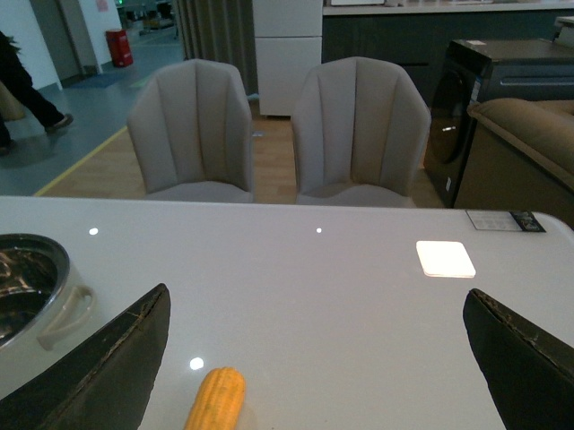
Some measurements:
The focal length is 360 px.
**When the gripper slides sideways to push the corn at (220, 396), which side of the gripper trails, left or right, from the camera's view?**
Right.

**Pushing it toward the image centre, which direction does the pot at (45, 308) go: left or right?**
Right.

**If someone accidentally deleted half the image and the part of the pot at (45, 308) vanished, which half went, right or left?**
Left.

